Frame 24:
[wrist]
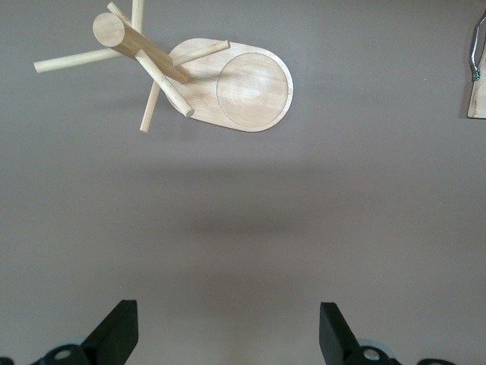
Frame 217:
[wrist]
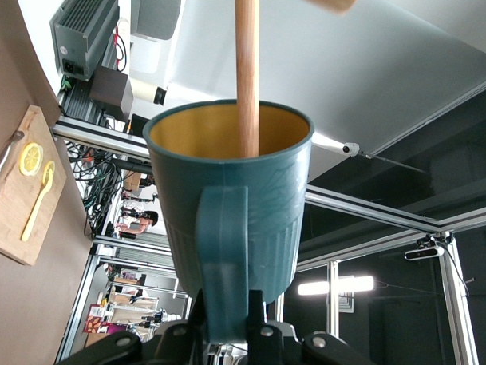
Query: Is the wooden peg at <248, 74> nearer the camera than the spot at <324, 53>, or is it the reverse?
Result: The wooden peg at <248, 74>
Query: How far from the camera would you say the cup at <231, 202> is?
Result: 4.3 in
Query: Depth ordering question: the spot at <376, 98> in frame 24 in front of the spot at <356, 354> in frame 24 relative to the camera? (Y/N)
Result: N
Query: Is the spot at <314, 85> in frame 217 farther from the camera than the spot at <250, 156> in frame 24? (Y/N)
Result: Y
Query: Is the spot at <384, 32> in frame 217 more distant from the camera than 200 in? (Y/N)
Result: N
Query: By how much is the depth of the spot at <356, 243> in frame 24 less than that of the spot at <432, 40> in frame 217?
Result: 80.3 in
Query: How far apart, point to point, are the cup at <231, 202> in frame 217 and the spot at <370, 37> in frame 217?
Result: 119.0 in
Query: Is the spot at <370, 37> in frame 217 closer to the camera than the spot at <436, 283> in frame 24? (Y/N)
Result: N
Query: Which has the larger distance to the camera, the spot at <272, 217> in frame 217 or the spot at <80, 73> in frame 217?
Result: The spot at <80, 73> in frame 217
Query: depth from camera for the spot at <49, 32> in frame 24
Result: 19.9 in
